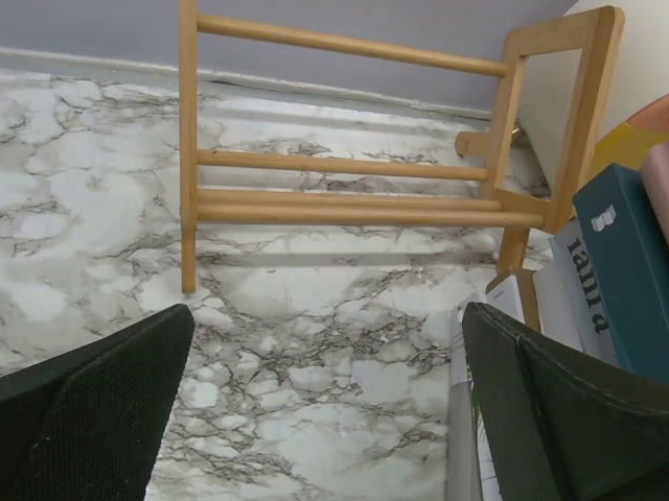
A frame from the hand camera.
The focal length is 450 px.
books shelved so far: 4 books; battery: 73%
I need the actual distance from the spot at <138, 360> to the spot at <295, 435>, not the on-screen one. I need it in millimetres.

Measured point to point, the spot at <138, 360> and the spot at <295, 435> are 292 mm apart.

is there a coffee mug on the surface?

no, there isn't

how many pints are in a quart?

2 pints

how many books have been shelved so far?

4 books have been shelved so far.

Guess how far the spot at <613, 94> is from the lens. I need it in millimetres.

The spot at <613, 94> appears at a camera distance of 433 mm.

From the teal book at <633, 271>, how far is the spot at <65, 129> (millimetres)?

Measured point to point, the teal book at <633, 271> and the spot at <65, 129> are 503 mm apart.

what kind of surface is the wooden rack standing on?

it's on a white surface with a grey marble pattern.

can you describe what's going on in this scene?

a light wooden rack with round rods stands empty on a marble-patterned surface near a wall. a row of books stands along the right side, and two dark gripper fingers reach in from the bottom corners.

